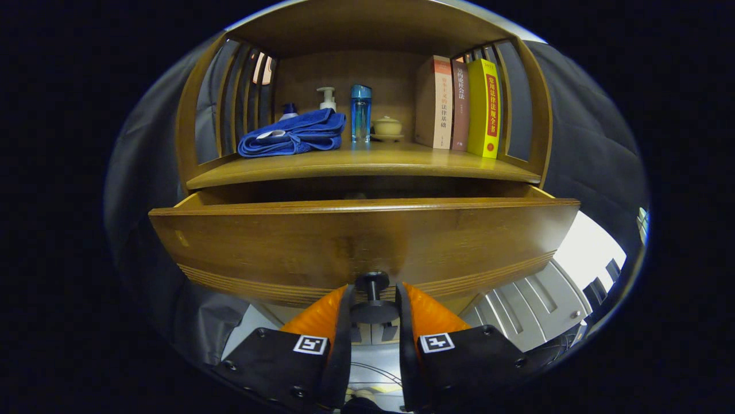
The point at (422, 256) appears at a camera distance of 14 cm.
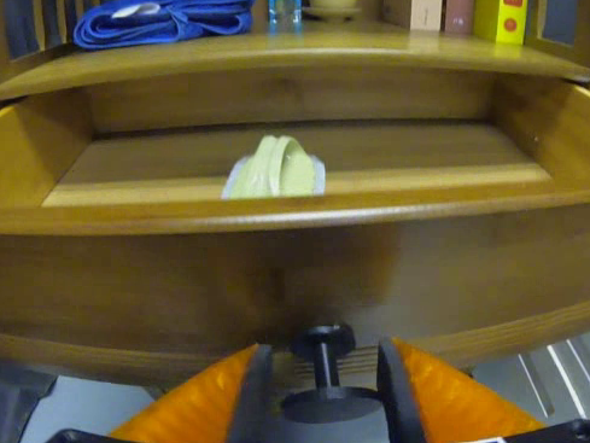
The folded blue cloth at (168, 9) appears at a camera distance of 31 cm.
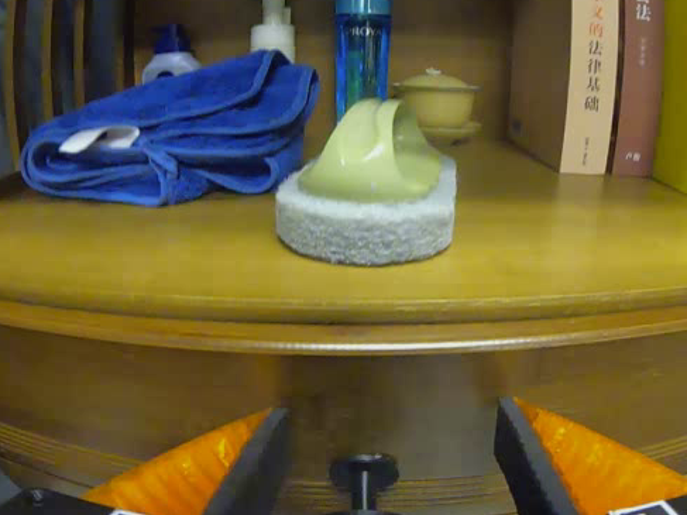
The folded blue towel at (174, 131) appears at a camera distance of 24 cm.
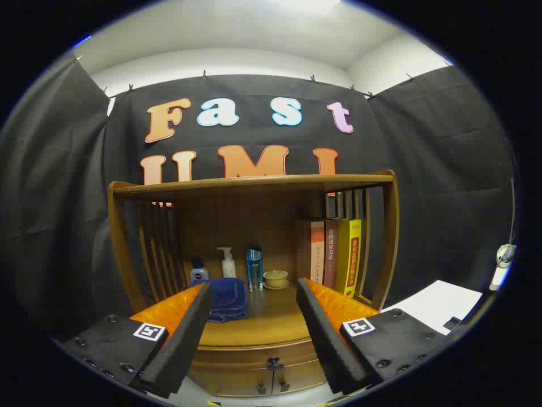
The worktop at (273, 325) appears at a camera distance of 37 cm.
